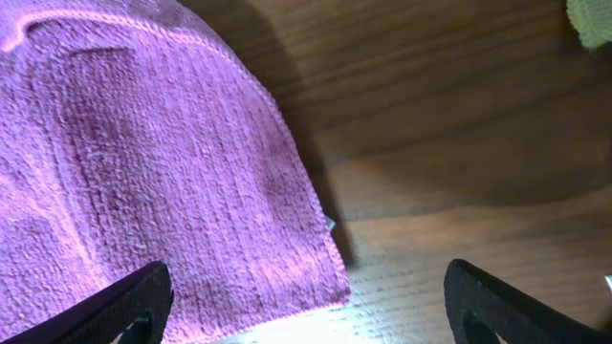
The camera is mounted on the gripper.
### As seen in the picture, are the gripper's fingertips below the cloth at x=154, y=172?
yes

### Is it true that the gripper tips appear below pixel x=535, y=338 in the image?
no

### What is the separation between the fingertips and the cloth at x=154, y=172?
about 91 mm

